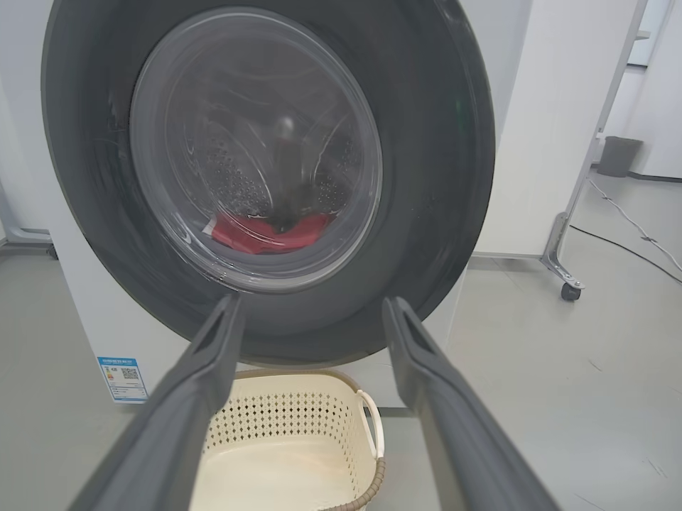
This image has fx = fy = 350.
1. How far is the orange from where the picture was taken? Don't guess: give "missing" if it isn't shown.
missing
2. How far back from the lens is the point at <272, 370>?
0.541 meters or so.
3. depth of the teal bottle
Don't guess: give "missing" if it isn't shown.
missing
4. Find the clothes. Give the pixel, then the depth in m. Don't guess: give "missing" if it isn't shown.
<271, 233>, 0.513 meters
